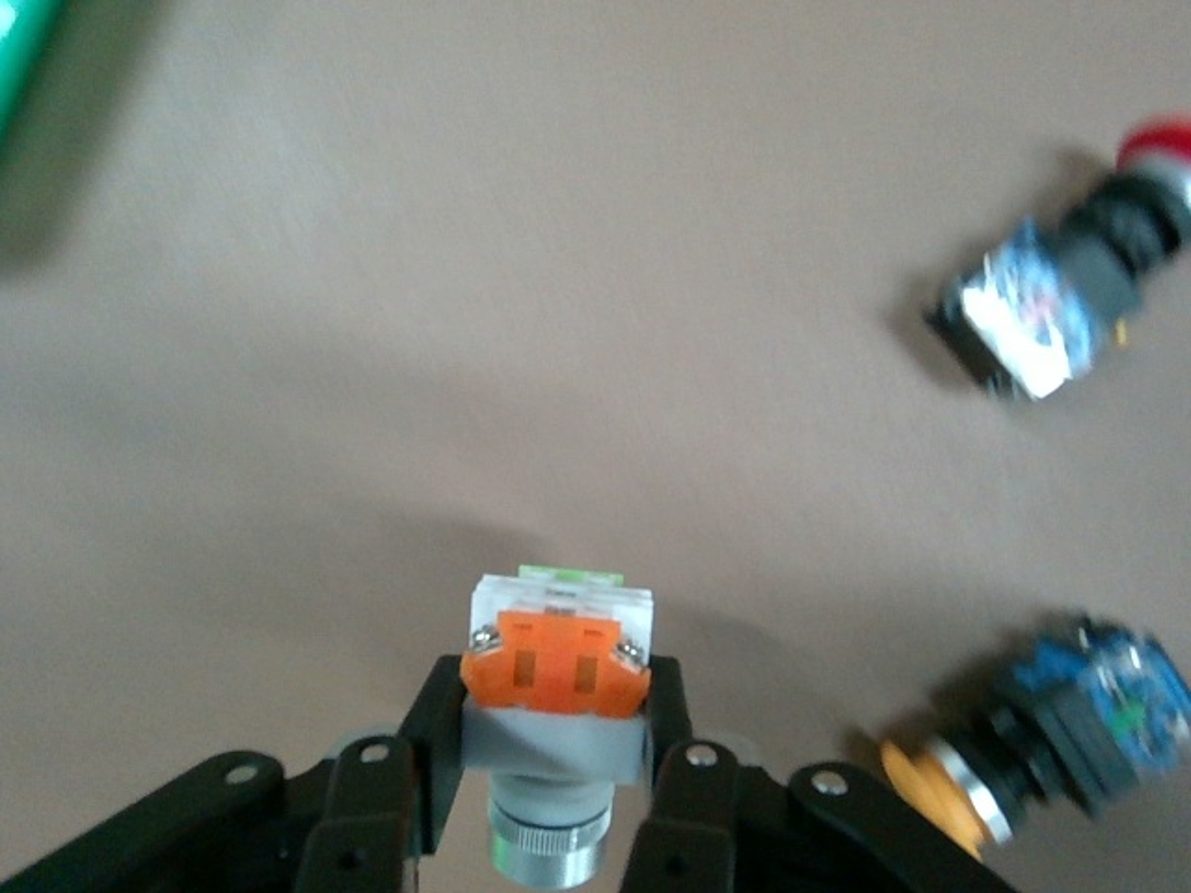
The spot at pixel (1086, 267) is 3 cm above the work surface.
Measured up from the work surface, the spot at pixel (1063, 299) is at 3 cm.
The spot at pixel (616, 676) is 9 cm above the work surface.
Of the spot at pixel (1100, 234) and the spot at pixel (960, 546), the spot at pixel (1100, 234) is higher.
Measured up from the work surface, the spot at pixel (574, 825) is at 8 cm.
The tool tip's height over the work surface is 6 cm.
